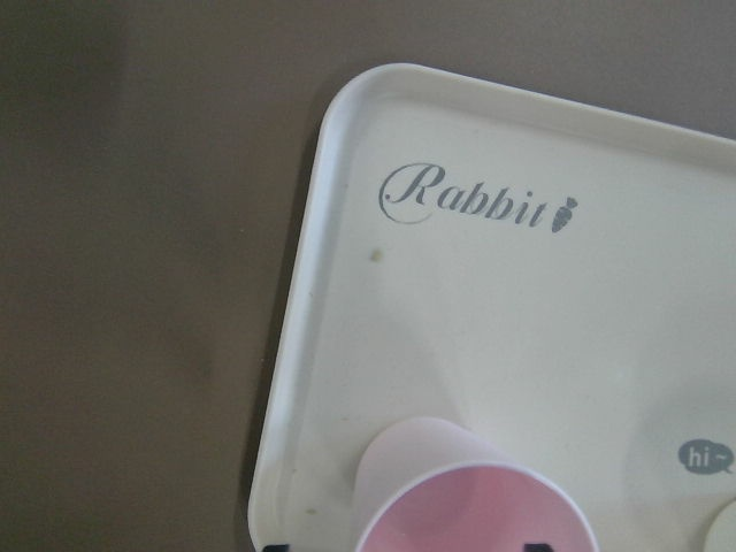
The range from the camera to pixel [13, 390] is 8.6 in.
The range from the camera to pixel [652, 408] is 9.6 in.
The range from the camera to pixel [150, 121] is 8.7 in.
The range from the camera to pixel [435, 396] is 9.2 in.
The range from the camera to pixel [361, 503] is 8.1 in.
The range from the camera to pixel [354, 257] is 9.0 in.
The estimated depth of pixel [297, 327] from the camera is 8.9 in.
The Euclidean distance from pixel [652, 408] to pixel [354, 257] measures 6.0 in.
